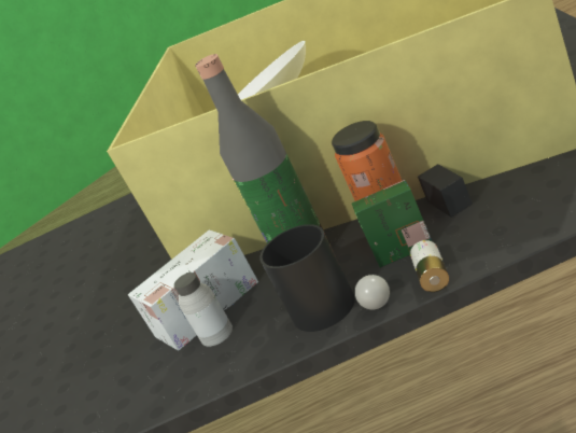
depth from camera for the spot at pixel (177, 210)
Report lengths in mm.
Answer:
1163 mm
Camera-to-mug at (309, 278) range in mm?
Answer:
933 mm
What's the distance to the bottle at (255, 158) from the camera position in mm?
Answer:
1009 mm
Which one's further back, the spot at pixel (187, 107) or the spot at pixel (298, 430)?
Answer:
The spot at pixel (298, 430)
